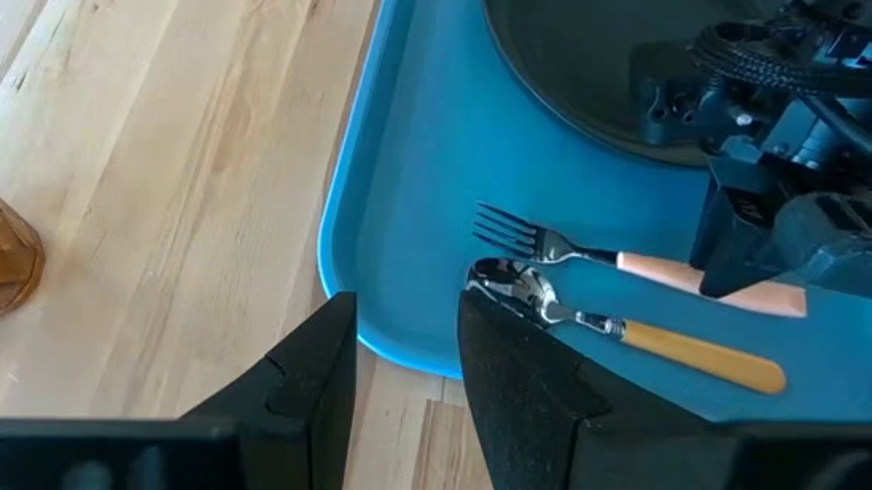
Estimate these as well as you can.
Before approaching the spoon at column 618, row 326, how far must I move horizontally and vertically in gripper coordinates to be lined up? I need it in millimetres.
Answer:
It's 136 millimetres right and 101 millimetres down in the gripper's frame.
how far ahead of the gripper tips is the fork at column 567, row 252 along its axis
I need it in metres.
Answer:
Something like 0.20 metres.
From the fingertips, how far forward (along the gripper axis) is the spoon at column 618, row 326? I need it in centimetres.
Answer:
Roughly 17 centimetres.
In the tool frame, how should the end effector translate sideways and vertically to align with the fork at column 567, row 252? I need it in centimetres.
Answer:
In the end effector's frame, pointing the fingers straight at the fork at column 567, row 252 calls for a shift of 11 centimetres right and 7 centimetres down.
